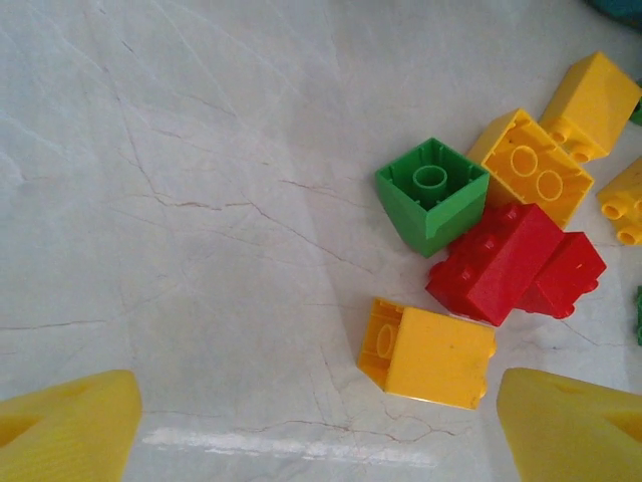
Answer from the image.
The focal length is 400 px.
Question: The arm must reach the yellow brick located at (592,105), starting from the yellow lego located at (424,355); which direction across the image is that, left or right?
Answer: right

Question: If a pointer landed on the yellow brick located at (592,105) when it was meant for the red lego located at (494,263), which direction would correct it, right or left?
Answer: left

